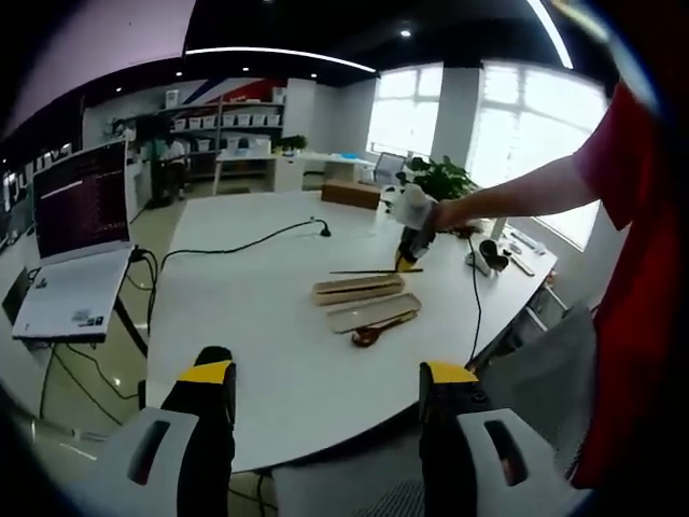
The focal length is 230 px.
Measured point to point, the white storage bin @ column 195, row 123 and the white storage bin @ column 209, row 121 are 0.385 meters apart.
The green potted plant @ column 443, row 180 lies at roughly 1.045 meters from the camera.
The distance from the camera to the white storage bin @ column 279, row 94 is 4.606 meters.
